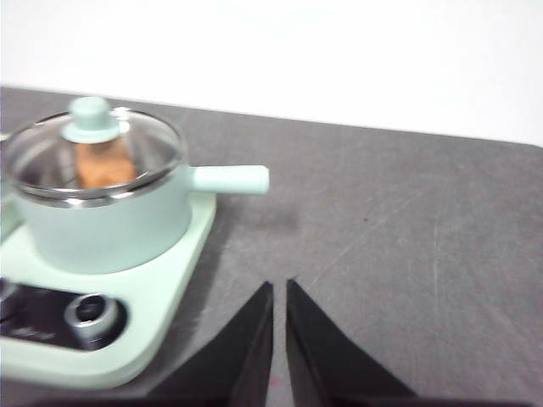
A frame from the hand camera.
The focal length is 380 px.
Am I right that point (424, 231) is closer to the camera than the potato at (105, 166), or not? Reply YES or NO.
NO.
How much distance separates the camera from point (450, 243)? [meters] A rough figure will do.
0.50
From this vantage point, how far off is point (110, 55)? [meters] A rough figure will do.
0.74
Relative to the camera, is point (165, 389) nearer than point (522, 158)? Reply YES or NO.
YES.
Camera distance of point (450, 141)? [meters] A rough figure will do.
0.73
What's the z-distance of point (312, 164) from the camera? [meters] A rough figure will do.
0.63
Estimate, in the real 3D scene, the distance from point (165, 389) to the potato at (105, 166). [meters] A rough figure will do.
0.32
